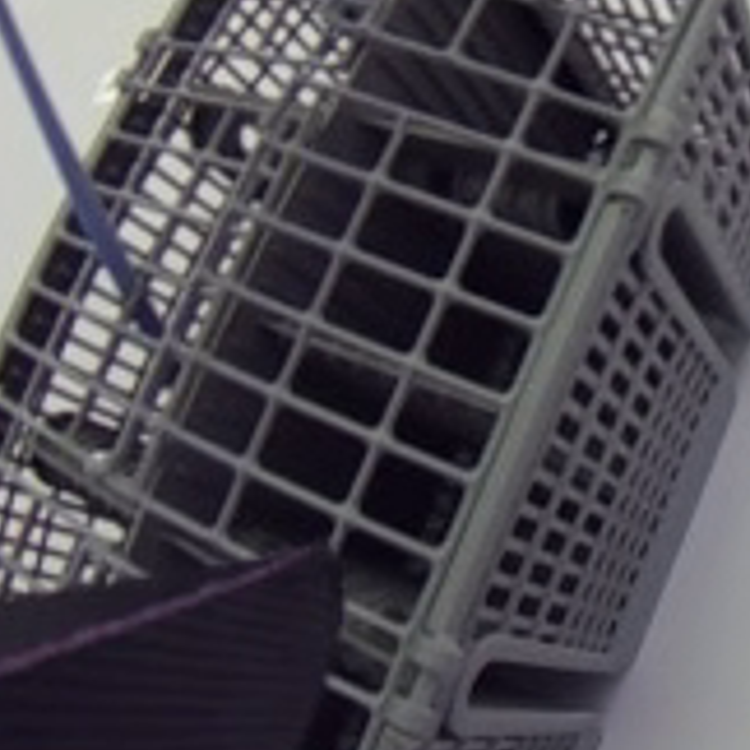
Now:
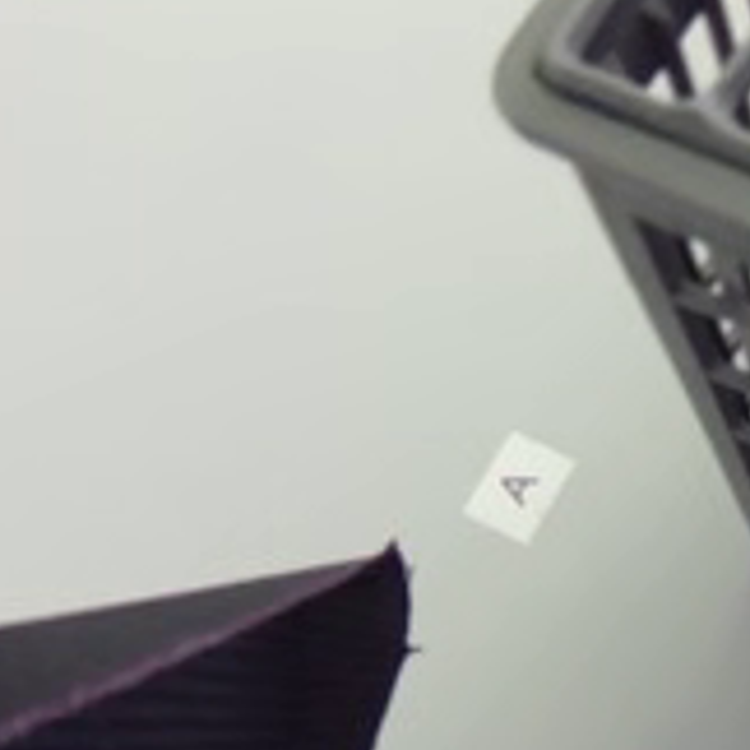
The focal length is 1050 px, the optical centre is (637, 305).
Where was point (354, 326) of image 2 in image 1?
hidden
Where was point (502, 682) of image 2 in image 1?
hidden
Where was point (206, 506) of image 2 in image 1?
hidden
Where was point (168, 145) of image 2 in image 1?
out of view
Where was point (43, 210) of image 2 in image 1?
out of view
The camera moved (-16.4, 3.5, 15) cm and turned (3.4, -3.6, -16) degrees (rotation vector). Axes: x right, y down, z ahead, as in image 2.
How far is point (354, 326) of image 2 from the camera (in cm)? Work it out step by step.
Same point in image 1: hidden, so can't triangulate
Estimated depth ≈ 21.7 cm
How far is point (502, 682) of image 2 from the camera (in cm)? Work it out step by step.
Same point in image 1: hidden, so can't triangulate
Estimated depth ≈ 17.2 cm
